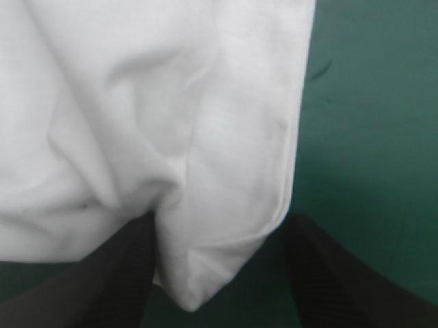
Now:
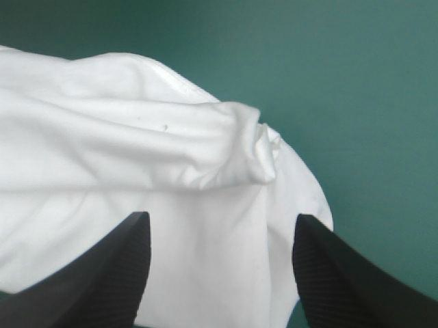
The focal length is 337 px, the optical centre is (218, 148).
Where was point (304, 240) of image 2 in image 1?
on the gripper
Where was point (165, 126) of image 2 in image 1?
out of view
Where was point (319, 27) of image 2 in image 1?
out of view
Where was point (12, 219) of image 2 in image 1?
out of view
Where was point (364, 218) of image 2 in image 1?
out of view
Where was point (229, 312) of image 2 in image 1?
out of view
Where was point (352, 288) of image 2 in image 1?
on the gripper
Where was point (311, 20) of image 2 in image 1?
out of view
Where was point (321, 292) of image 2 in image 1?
on the gripper
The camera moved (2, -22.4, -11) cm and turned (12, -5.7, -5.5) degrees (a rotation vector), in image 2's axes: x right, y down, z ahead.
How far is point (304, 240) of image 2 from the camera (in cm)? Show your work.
In image 1: it moves with the camera, so can't triangulate
Estimated depth ≈ 10.7 cm
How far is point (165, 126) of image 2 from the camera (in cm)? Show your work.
In image 1: out of view, so can't triangulate
Estimated depth ≈ 19.0 cm
